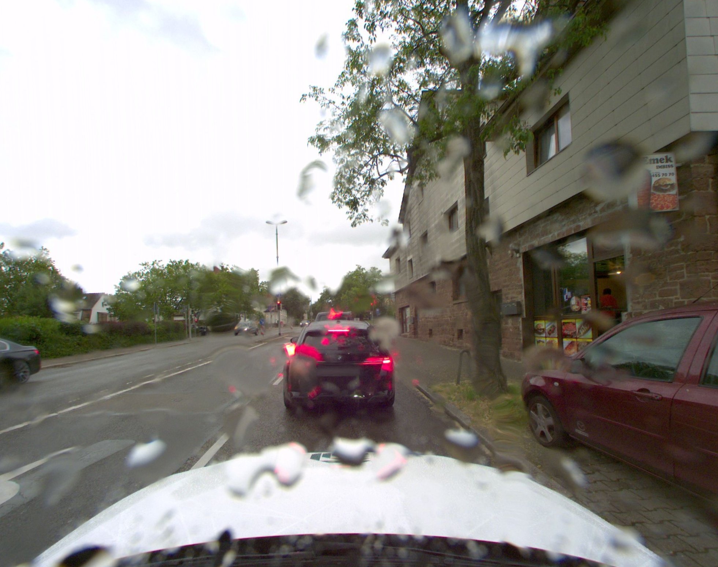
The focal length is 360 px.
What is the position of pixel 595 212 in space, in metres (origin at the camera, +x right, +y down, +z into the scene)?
(4.69, -1.36, 7.65)

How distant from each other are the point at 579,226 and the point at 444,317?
889 cm

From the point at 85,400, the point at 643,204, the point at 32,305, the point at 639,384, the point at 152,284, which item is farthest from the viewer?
the point at 152,284

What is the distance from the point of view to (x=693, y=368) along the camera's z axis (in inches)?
96.4

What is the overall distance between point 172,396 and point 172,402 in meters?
0.62

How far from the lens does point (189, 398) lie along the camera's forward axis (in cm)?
656

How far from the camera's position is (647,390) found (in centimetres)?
262

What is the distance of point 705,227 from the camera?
5.80 metres

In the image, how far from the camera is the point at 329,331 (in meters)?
5.36

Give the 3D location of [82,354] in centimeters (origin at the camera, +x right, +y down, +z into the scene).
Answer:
(-1577, 397, 1881)

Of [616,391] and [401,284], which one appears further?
[401,284]

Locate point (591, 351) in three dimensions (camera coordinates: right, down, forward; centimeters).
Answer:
(218, 65, 349)

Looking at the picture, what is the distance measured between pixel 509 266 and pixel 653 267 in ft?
15.0

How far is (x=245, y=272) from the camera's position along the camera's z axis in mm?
57094

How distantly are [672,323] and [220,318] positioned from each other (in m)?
59.0

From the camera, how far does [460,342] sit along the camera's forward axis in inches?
563

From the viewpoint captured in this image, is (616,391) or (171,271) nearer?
(616,391)

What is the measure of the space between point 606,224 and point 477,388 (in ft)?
14.7

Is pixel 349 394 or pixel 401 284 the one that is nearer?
pixel 349 394

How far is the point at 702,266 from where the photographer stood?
5.69 metres

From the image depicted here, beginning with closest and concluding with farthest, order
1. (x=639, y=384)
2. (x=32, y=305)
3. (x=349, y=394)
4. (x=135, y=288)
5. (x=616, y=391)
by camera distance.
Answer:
(x=639, y=384)
(x=616, y=391)
(x=349, y=394)
(x=32, y=305)
(x=135, y=288)

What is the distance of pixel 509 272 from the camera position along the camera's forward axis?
10850mm

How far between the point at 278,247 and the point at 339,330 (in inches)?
1115
